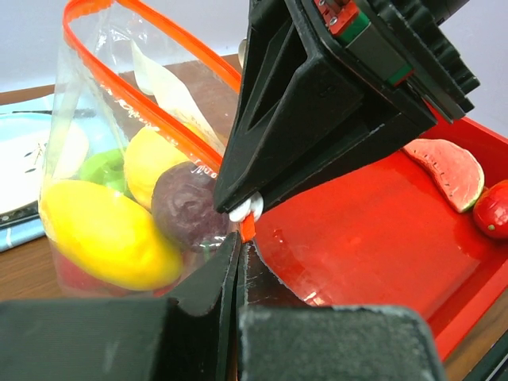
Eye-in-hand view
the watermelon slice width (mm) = 64
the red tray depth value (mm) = 387
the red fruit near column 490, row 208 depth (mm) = 391
